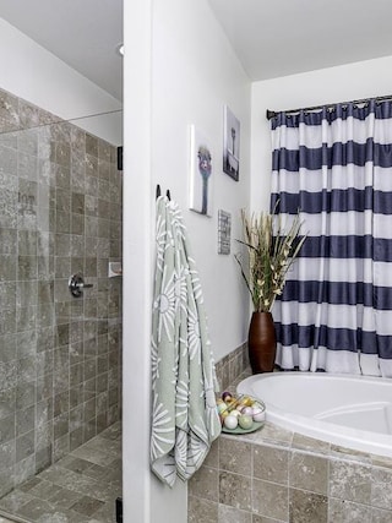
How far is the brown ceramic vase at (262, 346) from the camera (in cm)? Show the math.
Endpoints: (262, 311), (262, 373)
Physical size ≈ 36.9 cm
Size in pixels = 373 - 311 = 62 px
Focal length ≈ 390 px
Depth = focal length × physical size / size in pixels = 390 × 36.9 / 62 = 232.1 cm
